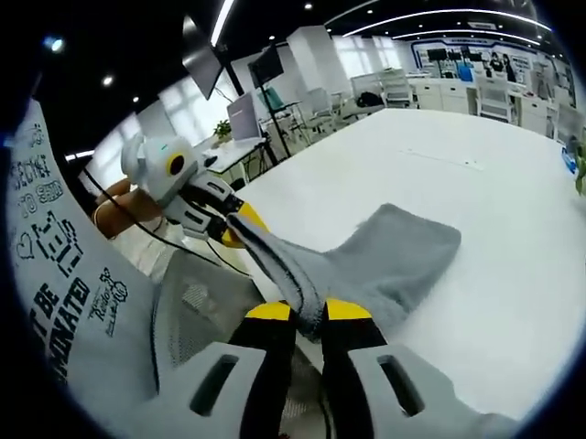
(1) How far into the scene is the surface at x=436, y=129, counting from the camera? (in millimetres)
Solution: ~609 millimetres
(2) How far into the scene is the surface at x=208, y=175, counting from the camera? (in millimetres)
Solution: ~231 millimetres
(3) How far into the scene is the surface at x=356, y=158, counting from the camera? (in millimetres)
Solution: ~620 millimetres
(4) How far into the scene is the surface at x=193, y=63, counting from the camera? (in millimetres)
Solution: ~677 millimetres
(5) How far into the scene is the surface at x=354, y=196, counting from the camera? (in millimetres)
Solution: ~465 millimetres
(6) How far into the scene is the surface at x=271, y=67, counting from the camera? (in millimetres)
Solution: ~1516 millimetres
